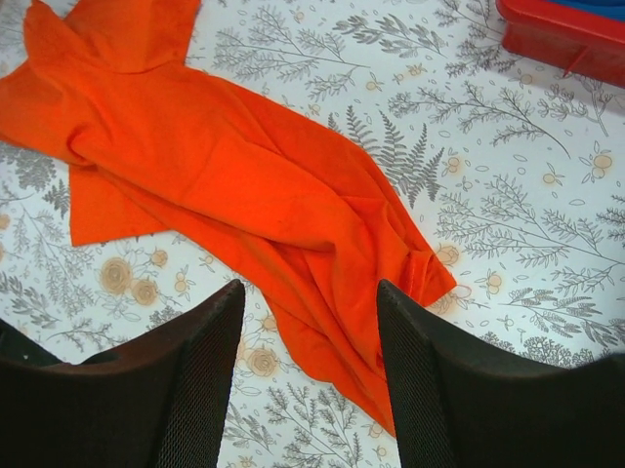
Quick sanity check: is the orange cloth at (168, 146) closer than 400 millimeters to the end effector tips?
yes
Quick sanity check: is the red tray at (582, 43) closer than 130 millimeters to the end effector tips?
no
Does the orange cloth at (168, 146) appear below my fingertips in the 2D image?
no
